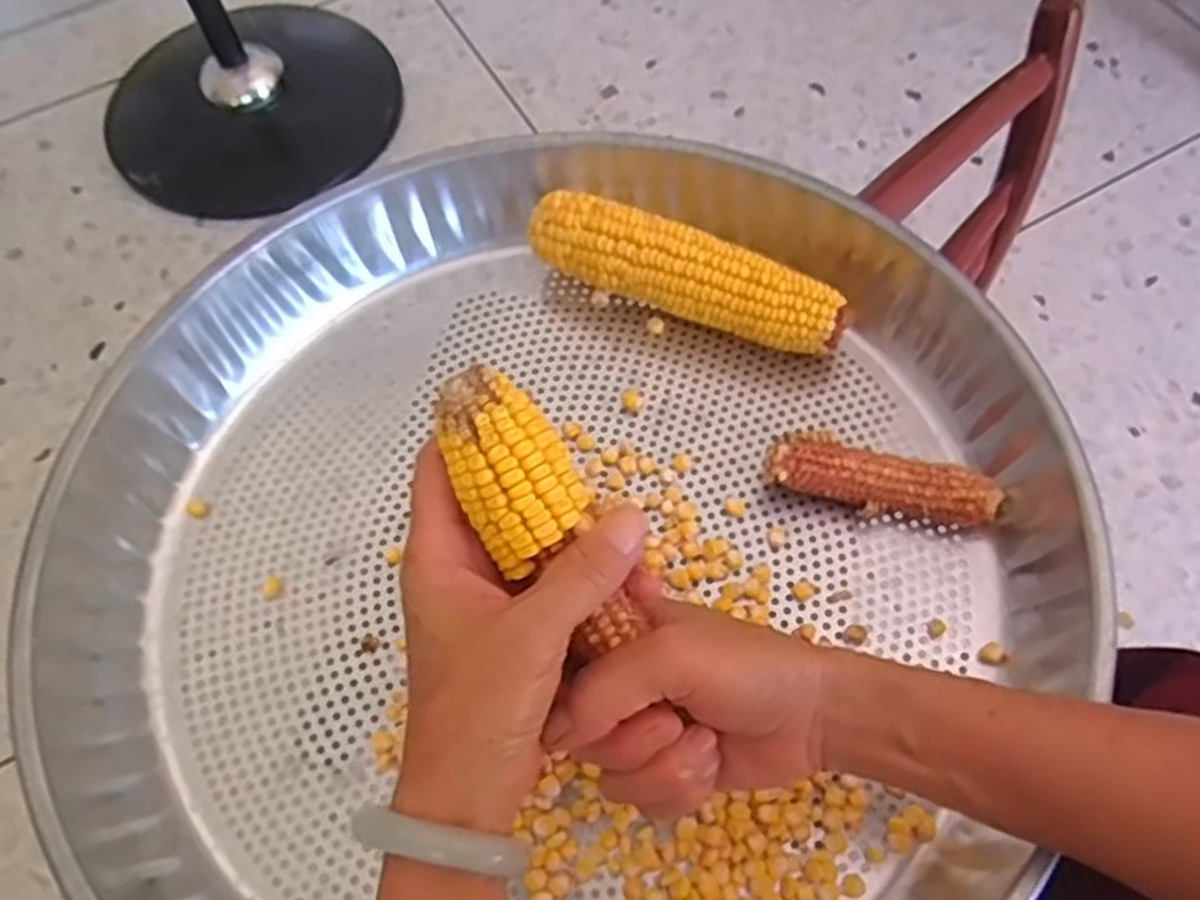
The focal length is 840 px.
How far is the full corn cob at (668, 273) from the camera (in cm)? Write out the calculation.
Edges: (530, 219), (843, 326)
Physical size: about 19.6 cm
Size in the image = sqrt((843 - 530)^2 + (326 - 219)^2) = 331 px
Depth = focal length * physical size / size in the image = 840 * 19.6 / 331 = 49.7 cm
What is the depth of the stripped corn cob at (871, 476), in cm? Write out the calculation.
Edges: (768, 457), (1001, 508)
Physical size: about 12.9 cm
Size in the image = sqrt((1001 - 768)^2 + (508 - 457)^2) = 239 px
Depth = focal length * physical size / size in the image = 840 * 12.9 / 239 = 45.3 cm
